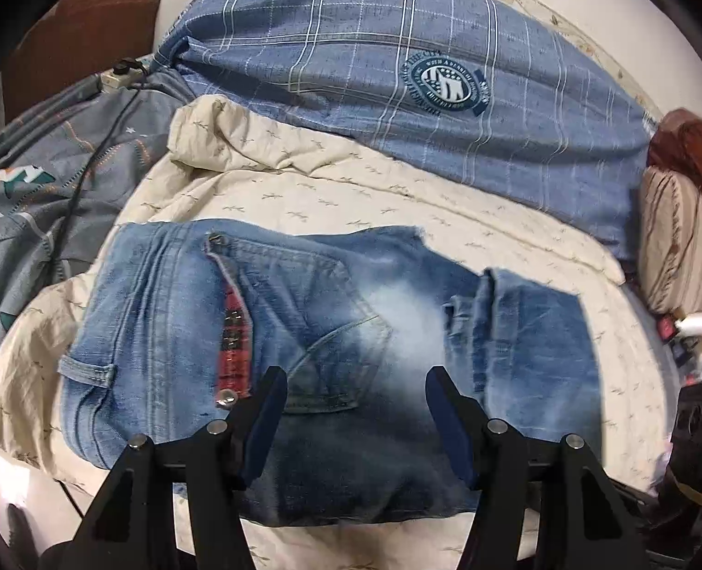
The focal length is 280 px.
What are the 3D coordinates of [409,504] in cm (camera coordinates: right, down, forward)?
(2.9, 10.7, 10.6)

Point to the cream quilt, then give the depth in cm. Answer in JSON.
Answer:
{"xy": [309, 190], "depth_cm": 34.1}

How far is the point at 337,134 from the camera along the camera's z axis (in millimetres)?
409

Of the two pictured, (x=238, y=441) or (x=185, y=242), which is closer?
(x=238, y=441)

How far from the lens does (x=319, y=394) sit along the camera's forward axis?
149 millimetres

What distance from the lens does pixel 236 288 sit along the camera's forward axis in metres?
0.160

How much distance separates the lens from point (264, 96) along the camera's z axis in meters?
0.373

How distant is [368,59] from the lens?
0.357 m

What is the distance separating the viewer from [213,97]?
0.275 meters

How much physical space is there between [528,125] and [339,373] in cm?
51.6

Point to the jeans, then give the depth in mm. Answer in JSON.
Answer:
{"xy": [281, 333], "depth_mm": 157}

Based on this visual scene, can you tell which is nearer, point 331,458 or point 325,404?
point 331,458

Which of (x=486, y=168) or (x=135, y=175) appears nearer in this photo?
(x=135, y=175)

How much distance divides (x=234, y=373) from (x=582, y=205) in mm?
630

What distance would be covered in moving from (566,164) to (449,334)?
0.485 metres

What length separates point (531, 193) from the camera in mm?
416

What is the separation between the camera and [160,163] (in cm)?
26.1

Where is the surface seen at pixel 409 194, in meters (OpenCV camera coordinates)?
(0.079, -0.124, 0.369)

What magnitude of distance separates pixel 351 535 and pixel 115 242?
258 millimetres
